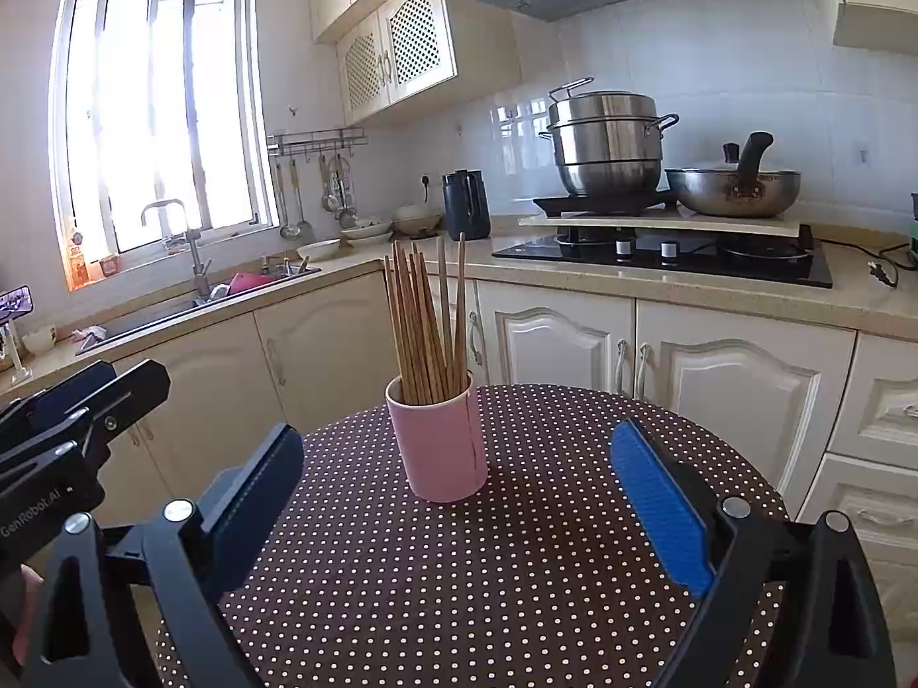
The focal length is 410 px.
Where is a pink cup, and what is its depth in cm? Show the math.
Position in the image: (442, 440)
Endpoints: (398, 444), (482, 429)
Span in the image = √((482 − 398)² + (444 − 429)²) = 85 px
Physical span ≈ 7.7 cm
Depth = focal length × physical span / span in the image = 410 × 7.7 / 85 = 37.1 cm
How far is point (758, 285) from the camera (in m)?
0.53
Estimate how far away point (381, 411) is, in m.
0.54
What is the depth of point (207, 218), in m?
1.42
